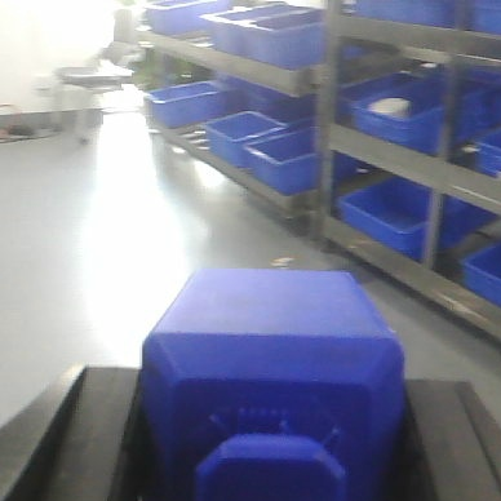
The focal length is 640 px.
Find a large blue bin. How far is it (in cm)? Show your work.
Location: (273, 380)
Endpoints: (150, 426), (399, 426)
Span in the image = 399 - 150 = 249 px
Actual span ≈ 3.7 cm
Depth = focal length · actual span / span in the image = 640 · 3.7 / 249 = 9.5 cm
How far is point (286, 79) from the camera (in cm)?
259.2
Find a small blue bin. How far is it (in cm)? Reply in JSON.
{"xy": [252, 123], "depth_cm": 333.4}
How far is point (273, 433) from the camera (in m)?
0.09
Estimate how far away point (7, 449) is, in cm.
8.3
